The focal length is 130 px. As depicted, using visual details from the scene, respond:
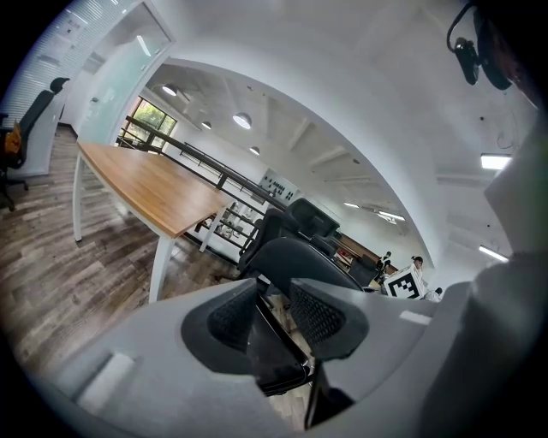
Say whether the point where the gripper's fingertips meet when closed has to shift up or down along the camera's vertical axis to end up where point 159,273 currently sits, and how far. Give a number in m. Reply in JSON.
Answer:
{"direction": "down", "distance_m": 0.214}

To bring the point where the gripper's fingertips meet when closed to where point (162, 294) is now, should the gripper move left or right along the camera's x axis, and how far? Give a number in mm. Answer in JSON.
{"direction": "left", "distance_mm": 844}

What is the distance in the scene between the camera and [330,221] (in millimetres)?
702

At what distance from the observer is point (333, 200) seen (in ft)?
21.270

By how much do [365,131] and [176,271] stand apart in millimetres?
2798

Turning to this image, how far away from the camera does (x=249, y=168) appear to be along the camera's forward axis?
20.560 feet

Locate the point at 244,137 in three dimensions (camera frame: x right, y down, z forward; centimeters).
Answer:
(-134.2, -381.1, 554.9)

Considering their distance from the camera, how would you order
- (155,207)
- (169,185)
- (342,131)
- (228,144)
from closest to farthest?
(155,207) < (169,185) < (342,131) < (228,144)

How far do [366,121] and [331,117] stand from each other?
571 mm

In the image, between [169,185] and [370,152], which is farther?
[370,152]

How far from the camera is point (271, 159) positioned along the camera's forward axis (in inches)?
234.90

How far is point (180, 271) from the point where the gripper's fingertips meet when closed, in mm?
1344

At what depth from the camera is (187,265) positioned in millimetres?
1133

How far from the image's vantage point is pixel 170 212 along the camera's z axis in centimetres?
47.4

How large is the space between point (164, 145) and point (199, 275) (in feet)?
25.308

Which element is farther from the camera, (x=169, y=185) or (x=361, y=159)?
(x=361, y=159)

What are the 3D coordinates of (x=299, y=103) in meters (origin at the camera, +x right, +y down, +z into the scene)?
(0.332, -1.407, 1.272)

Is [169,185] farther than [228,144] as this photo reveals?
No

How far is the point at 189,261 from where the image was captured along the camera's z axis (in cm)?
119.6

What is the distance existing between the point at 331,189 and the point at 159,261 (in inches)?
278.23

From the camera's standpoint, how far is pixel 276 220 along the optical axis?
0.811 meters

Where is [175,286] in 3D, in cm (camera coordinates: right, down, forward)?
(-81.1, 58.9, 85.5)

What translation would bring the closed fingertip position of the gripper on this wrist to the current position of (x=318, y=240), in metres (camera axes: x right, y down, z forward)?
(0.267, 0.094, 0.633)

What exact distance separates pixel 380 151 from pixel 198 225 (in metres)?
2.809

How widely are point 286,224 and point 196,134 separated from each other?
24.554 ft

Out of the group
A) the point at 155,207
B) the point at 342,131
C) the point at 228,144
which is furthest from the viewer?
the point at 228,144

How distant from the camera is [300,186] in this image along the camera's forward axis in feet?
20.592
